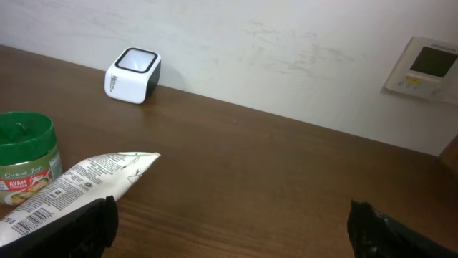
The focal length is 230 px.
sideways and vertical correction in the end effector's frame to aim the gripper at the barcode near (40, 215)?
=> 16.5 cm to the left and 8.3 cm down.
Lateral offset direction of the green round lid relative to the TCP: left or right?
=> Left.
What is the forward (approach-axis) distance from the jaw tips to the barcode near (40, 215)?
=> 8.0 cm.
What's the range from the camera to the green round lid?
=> 23.5 cm.
